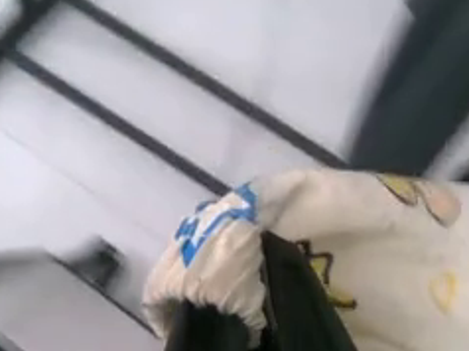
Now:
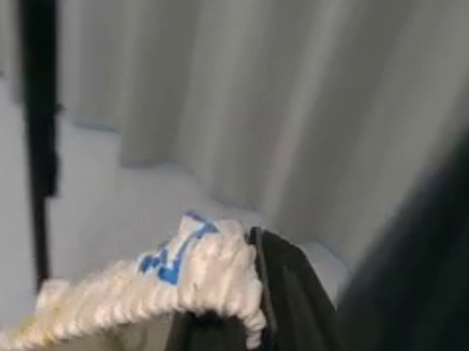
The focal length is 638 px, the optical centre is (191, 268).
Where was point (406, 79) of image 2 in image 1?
out of view
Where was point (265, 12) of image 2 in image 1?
out of view
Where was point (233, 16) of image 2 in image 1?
out of view
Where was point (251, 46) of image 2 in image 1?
out of view
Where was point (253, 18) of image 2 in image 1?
out of view
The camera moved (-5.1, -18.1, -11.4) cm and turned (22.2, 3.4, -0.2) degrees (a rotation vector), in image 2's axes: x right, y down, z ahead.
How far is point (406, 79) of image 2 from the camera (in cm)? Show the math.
Match in image 1: out of view, so can't triangulate
Estimated depth ≈ 114.0 cm
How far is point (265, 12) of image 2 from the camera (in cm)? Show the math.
Match in image 1: out of view, so can't triangulate
Estimated depth ≈ 117.8 cm
